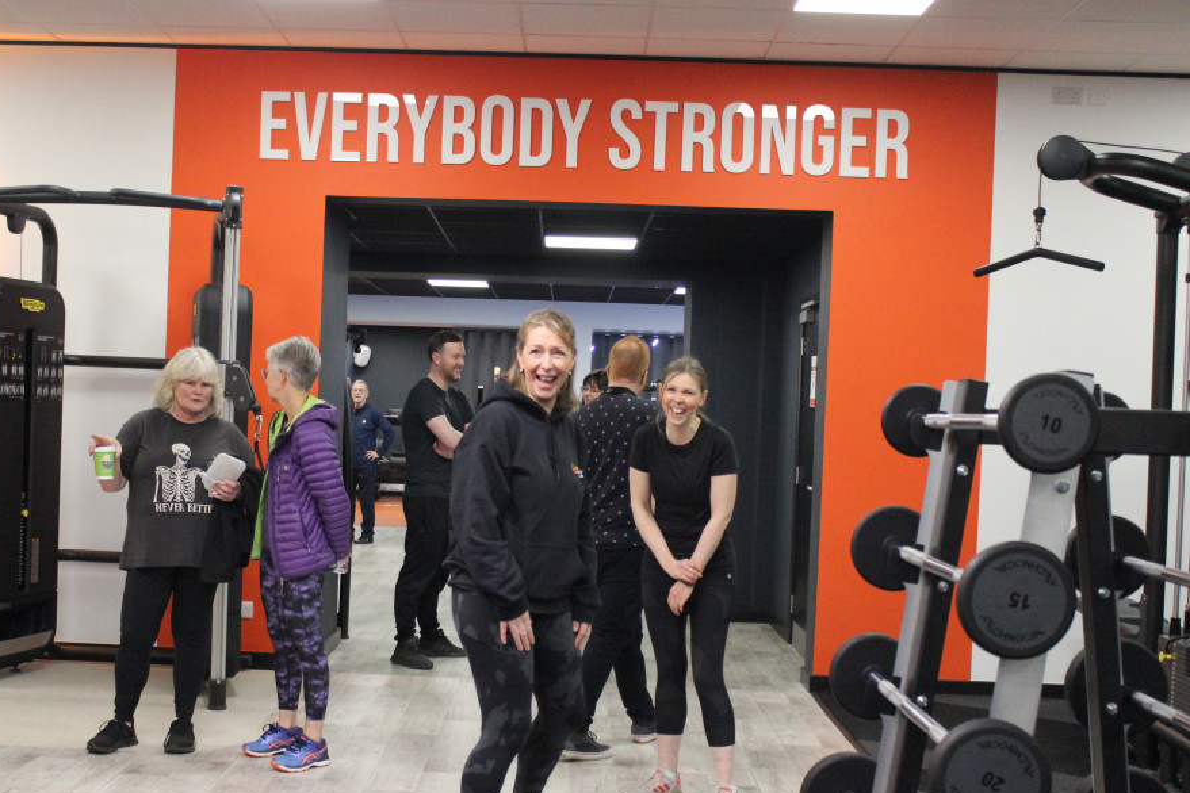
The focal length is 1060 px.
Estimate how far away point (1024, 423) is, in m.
1.708
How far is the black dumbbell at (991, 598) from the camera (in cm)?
167.3
